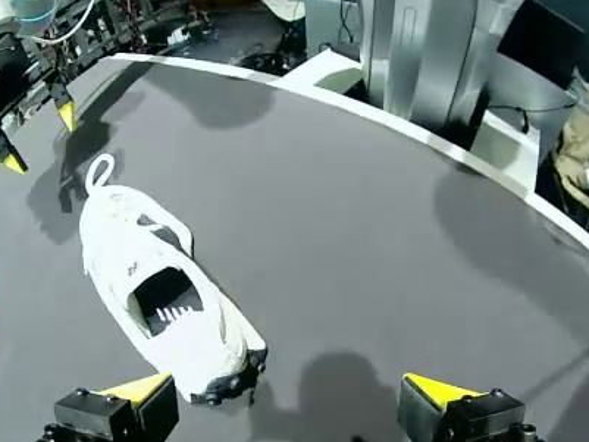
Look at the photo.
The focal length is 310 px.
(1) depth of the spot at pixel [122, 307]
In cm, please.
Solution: 20.6 centimetres.
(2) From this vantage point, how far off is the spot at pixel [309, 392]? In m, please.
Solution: I'd estimate 0.243 metres.
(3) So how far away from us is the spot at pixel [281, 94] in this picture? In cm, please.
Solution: 50.2 centimetres from the camera.
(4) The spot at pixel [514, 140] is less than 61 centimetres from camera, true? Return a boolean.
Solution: false
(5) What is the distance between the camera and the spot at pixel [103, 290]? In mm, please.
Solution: Looks like 222 millimetres.
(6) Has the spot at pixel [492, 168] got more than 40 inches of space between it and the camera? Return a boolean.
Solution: false
